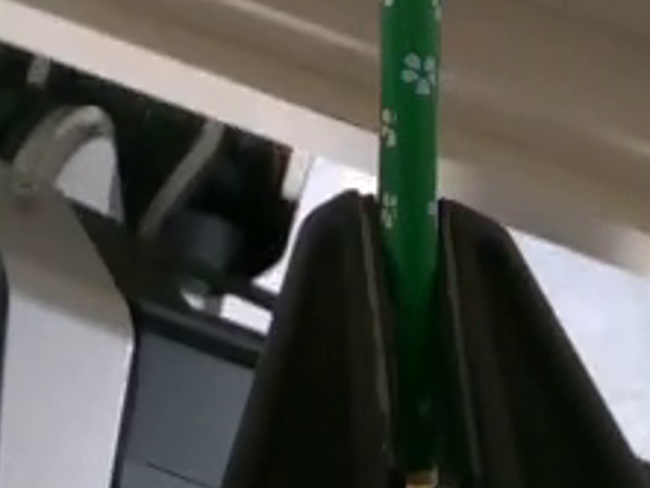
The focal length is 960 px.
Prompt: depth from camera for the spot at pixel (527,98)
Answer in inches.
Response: Maybe 14.4 in.

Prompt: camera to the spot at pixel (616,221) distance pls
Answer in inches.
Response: Estimated at 13.1 in.

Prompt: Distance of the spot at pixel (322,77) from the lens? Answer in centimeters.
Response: Approximately 36.5 cm.

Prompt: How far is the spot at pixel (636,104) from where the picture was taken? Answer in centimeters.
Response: 39.5 cm, roughly.

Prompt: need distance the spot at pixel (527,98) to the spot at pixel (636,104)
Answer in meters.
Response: That's roughly 0.058 m.

